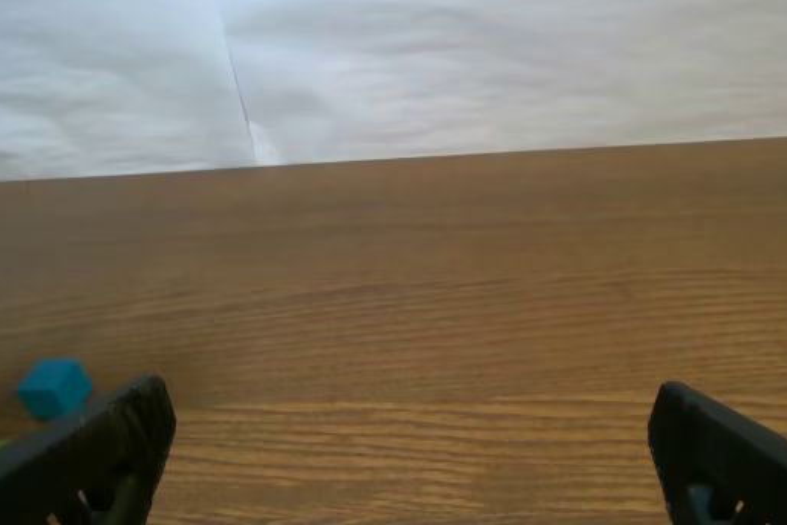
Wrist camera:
distance from camera to the blue cube at column 55, row 388: 12.2 inches
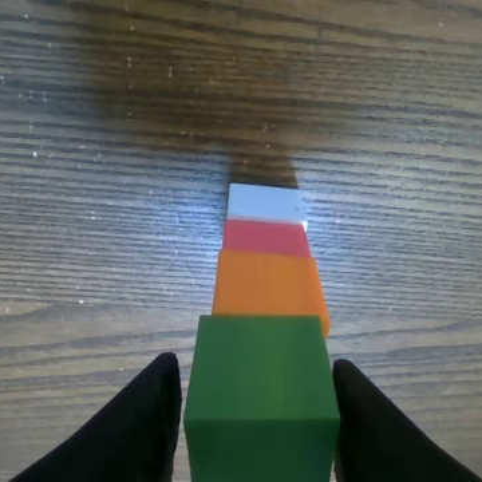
distance from camera to the white cube at column 265, row 204: 6.0 inches
